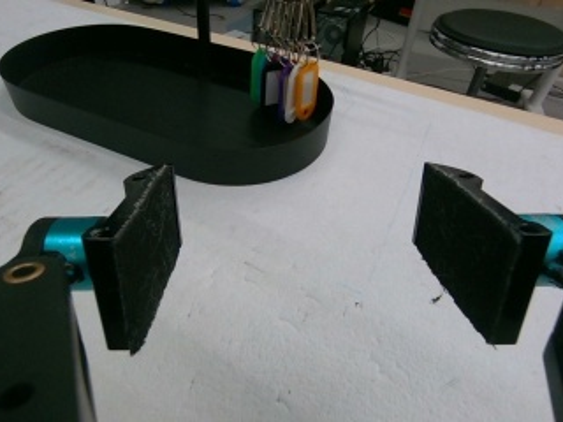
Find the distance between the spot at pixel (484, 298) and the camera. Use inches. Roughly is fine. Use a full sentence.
From where the picture was taken, the spot at pixel (484, 298) is about 3in away.
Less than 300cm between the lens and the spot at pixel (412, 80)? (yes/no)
Yes.
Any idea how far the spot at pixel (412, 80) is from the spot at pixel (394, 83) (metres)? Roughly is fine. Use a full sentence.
Taking depth into account, the spot at pixel (412, 80) and the spot at pixel (394, 83) are 1.67m apart.
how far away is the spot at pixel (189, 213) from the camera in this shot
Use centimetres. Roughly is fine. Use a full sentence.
Looking through the camera, the spot at pixel (189, 213) is about 24cm away.
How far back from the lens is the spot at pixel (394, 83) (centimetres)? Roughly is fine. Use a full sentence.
From the viewpoint of this photo, the spot at pixel (394, 83) is 42cm away.
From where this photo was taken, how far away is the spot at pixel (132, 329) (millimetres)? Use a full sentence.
From the lens, the spot at pixel (132, 329) is about 77mm away.
